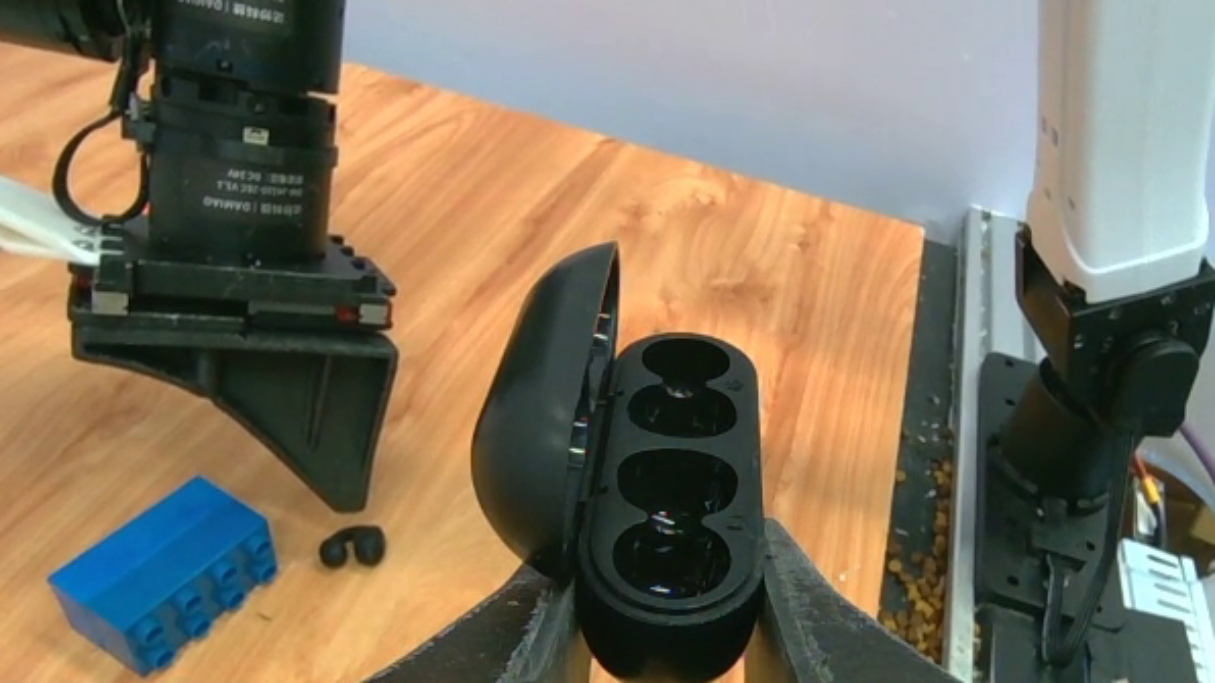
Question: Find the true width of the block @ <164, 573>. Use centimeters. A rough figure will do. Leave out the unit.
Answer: 5

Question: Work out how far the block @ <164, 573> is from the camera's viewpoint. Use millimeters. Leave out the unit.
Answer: 318

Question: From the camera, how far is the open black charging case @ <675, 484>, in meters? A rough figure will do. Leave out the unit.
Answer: 0.12

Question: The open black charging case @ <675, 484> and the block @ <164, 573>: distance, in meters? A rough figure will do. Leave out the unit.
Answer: 0.28

